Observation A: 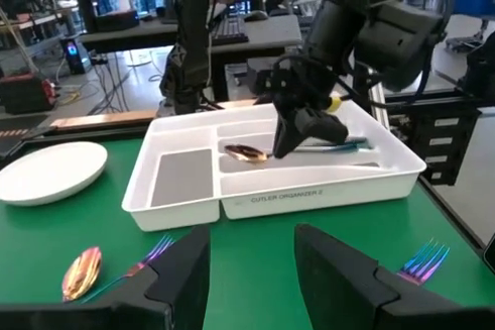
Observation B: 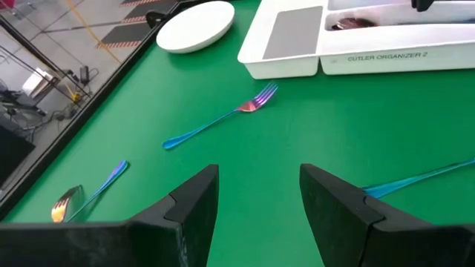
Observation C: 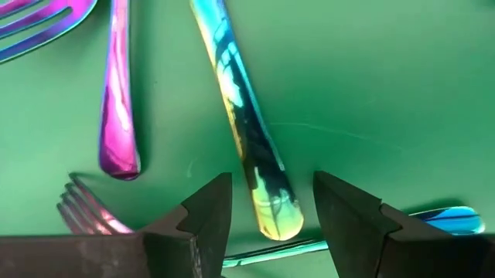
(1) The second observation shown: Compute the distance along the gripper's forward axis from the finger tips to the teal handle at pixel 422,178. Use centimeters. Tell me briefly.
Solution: 12.2 cm forward.
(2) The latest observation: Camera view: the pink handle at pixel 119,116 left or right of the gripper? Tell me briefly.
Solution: Confirmed: left.
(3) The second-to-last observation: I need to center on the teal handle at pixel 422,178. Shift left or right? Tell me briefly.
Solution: Going by the photo, right.
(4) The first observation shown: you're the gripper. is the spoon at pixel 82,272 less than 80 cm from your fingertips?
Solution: Yes
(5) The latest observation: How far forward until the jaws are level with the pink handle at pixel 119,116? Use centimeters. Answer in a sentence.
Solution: I'd say 0.8 cm.
